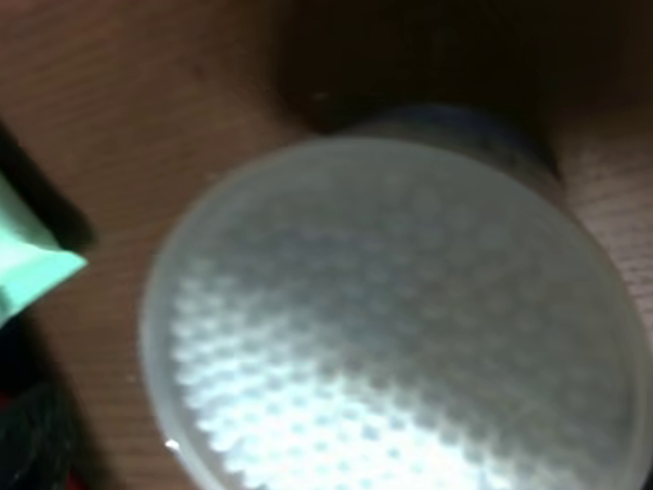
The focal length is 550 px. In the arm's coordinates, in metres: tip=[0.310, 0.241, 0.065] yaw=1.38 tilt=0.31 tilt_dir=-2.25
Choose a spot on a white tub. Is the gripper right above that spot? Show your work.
White tub: pixel (392, 335)
Where the gripper would land: (335, 432)
Offset right in the image ≈ 0.012 m
Offset up in the image ≈ 0.024 m
Image right, in the arm's axes = (cos(yaw), sin(yaw)) = (cos(1.38), sin(1.38)) = (0.190, 0.982)
Image up, in the arm's axes = (-sin(yaw), cos(yaw)) = (-0.982, 0.190)
Move = offset right × image right + offset up × image up = 0.012 × (0.190, 0.982) + 0.024 × (-0.982, 0.190) = (-0.021, 0.016) m
Target = tip + move = (0.310, 0.241) + (-0.021, 0.016) = (0.289, 0.257) m
Length of the move = √((-0.021)² + 0.016²) = 0.026 m
Lined up (within 0.02 m)? 0.026 ≥ 0.02, so no
